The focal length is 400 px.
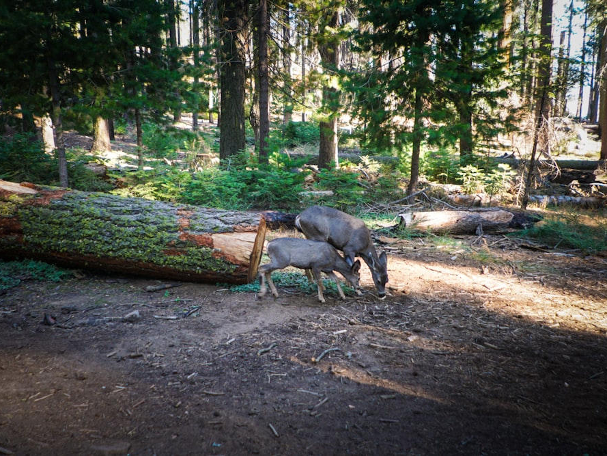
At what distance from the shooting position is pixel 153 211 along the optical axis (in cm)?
655

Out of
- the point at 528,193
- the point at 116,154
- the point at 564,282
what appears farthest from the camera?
the point at 116,154

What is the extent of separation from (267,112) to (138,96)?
4432mm

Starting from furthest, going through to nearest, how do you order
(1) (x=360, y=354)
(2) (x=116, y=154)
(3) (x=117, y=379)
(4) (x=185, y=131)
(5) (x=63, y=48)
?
(2) (x=116, y=154) → (4) (x=185, y=131) → (5) (x=63, y=48) → (1) (x=360, y=354) → (3) (x=117, y=379)

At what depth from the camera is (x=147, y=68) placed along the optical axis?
31.2 feet

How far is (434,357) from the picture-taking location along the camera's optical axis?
440cm

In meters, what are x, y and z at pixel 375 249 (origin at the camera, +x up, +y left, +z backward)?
(-0.38, -1.25, -7.00)

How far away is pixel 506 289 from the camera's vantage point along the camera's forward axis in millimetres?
6797

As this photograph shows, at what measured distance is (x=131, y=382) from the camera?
11.9 feet

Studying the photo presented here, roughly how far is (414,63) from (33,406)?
10.7 meters

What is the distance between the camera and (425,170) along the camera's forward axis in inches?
640

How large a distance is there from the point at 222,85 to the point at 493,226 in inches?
397

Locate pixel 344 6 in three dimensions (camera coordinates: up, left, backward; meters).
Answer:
(7.52, -1.39, -13.58)

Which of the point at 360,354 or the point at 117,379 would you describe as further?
the point at 360,354

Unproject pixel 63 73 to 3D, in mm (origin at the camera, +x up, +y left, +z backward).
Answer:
(3659, 5686, -9314)

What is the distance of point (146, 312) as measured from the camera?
520cm

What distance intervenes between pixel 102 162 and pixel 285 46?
7709mm

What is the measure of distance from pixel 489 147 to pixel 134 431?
11946mm

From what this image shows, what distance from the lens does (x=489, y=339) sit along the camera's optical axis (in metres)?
4.88

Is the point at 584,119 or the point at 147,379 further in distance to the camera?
the point at 584,119

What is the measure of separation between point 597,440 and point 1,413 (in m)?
4.58

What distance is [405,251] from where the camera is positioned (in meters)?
8.94

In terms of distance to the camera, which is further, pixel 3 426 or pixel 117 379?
pixel 117 379
